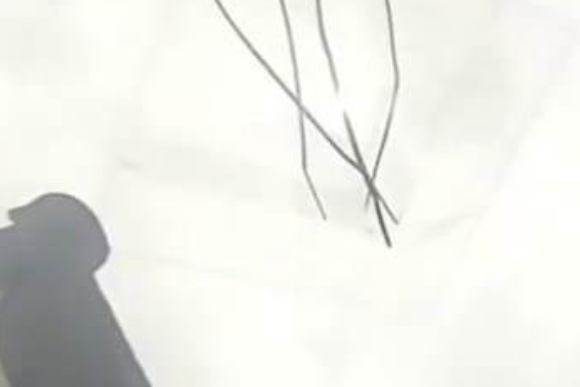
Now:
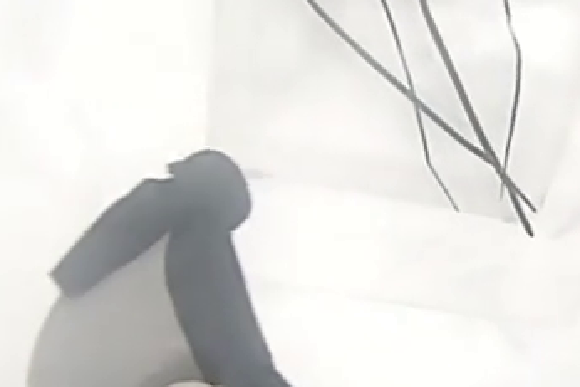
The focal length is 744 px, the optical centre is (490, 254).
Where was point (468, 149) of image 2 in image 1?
[344, 160]
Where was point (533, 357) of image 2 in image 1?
[385, 368]
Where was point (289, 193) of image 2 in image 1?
[164, 189]
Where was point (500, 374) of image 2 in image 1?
[352, 385]
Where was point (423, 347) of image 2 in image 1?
[279, 357]
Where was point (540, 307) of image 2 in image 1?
[396, 317]
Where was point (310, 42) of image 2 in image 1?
[209, 42]
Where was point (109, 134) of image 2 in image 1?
out of view
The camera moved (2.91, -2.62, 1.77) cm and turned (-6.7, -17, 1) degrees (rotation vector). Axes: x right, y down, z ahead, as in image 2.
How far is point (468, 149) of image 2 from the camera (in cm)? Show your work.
Match in image 1: (344, 160)
Lens distortion: small
With the camera's turn undone = (344, 160) rotated by (6.7, 17, -1) degrees = (564, 72)
Disparity in x = 564 - 468 = 96 px
Pixels from centre = 564 - 490 = 74 px
Depth = (focal length * move right - pixels from centre * move ahead) / disparity = (744 * 2.91 - 74 * 1.77) / 96 = (2165.04 - 130.98) / 96 = 2034.06 / 96 = 21.2 cm
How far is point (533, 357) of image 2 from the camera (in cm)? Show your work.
Match in image 1: (385, 368)
Lens distortion: small
With the camera's turn undone = (385, 368) rotated by (6.7, 17, -1) degrees = (609, 280)
Disparity in y = 280 - 357 = -77 px
Pixels from centre = 280 - 254 = 26 px
Depth = (focal length * move down - pixels from centre * move ahead) / disparity = (744 * (-2.62) - 26 * 1.77) / (-77) = (-1949.28 - 46.02) / (-77) = -1995.3 / (-77) = 25.9 cm
